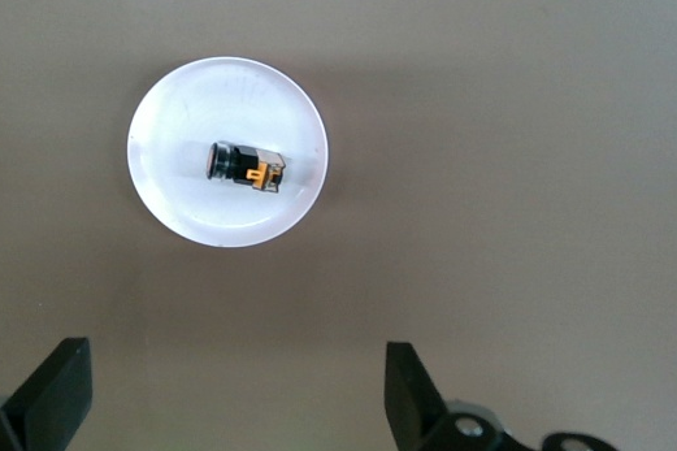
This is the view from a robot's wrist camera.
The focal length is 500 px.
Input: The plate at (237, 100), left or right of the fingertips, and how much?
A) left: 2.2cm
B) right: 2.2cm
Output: A
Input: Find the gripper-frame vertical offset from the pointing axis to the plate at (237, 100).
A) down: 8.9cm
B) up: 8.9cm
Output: B
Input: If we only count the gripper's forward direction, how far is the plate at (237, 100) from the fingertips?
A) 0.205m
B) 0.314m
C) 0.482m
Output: B
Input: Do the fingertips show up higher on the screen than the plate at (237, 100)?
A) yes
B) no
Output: B
